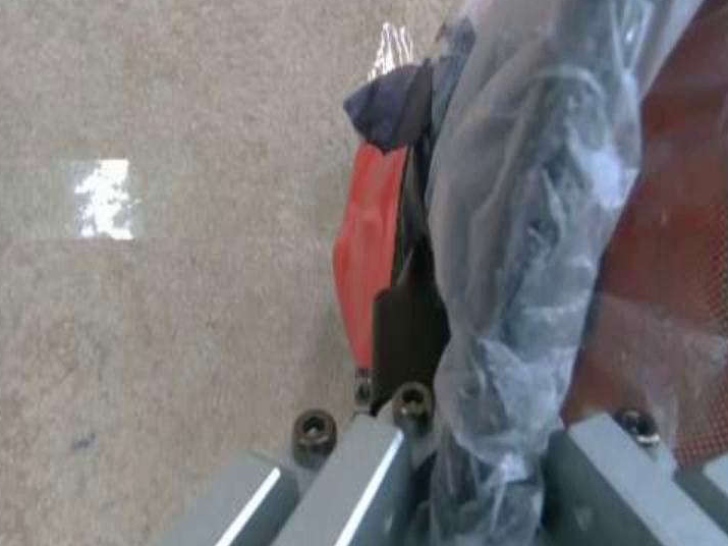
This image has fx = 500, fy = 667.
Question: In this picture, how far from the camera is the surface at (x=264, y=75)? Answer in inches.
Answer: Around 15.3 inches

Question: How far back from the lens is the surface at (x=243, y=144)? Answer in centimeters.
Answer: Around 38.5 centimeters

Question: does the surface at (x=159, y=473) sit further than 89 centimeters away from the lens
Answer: Nope

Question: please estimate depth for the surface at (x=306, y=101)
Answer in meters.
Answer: Around 0.396 meters

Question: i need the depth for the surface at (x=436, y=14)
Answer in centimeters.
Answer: Around 42.2 centimeters

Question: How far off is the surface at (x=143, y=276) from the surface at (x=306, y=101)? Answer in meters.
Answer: Around 0.159 meters

